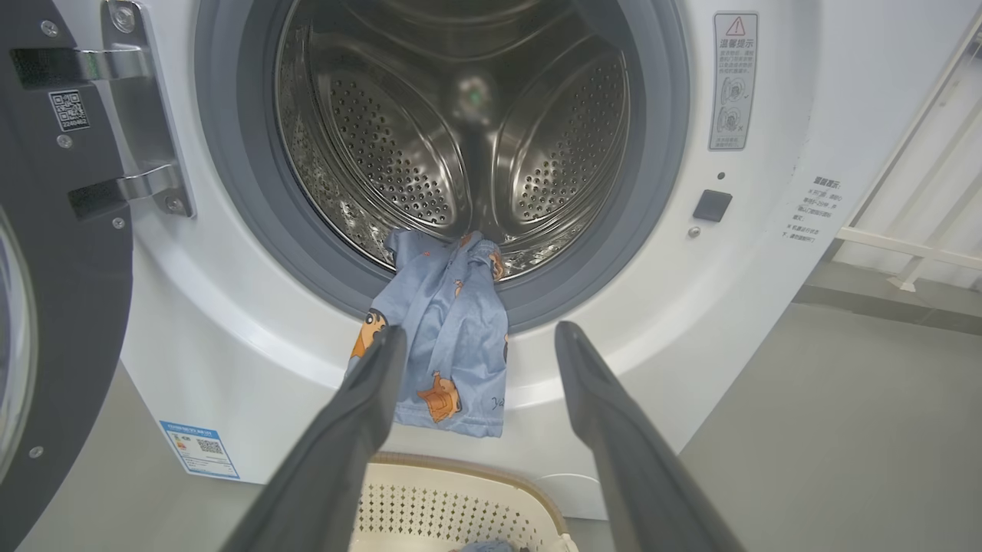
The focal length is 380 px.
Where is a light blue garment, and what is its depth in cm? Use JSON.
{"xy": [438, 300], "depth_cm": 31.5}
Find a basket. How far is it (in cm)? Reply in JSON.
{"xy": [438, 504], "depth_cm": 42.8}
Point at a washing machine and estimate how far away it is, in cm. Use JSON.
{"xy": [656, 139], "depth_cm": 24.9}
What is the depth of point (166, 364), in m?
0.334
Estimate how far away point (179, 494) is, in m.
0.444
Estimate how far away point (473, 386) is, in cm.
30.5
